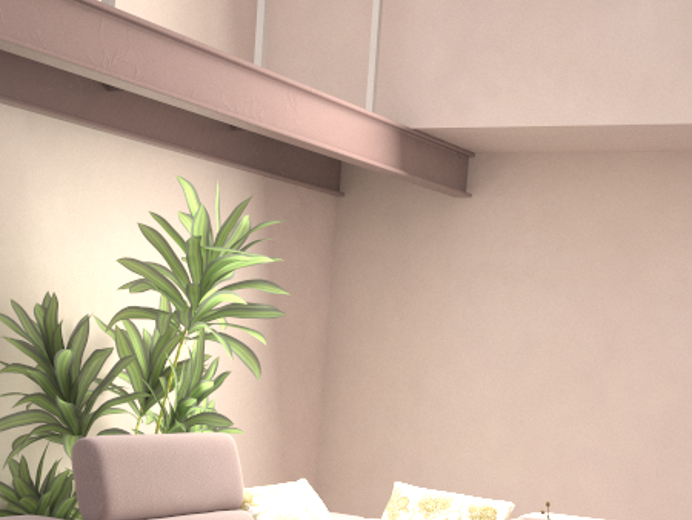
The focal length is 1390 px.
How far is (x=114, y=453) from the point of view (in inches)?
163

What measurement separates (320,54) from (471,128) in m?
0.82

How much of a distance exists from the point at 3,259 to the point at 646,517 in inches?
121

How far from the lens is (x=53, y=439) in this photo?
15.9ft

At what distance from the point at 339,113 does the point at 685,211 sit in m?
1.69

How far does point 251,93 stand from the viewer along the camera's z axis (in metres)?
5.14

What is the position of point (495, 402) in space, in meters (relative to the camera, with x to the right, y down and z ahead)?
(0.72, 0.68, 6.65)

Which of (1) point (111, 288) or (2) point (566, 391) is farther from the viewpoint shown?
(2) point (566, 391)

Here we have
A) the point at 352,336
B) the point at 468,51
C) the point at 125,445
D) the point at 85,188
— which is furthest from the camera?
the point at 352,336

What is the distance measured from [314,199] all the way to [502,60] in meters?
1.33

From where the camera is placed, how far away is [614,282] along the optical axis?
21.1 feet

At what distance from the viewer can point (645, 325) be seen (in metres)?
6.35

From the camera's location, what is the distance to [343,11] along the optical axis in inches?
254

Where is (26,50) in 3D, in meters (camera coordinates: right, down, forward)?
(-0.90, -0.57, 4.08)

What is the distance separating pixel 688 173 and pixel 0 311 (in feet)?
10.2

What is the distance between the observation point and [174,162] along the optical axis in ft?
19.5

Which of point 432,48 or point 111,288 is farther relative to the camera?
point 432,48

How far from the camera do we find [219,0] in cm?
639

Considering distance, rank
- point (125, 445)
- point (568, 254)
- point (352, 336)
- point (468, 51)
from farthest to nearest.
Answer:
1. point (352, 336)
2. point (568, 254)
3. point (468, 51)
4. point (125, 445)

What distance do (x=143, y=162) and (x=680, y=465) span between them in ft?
8.83

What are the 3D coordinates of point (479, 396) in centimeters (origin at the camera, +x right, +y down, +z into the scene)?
(64, 66, 670)

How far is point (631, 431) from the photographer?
249 inches
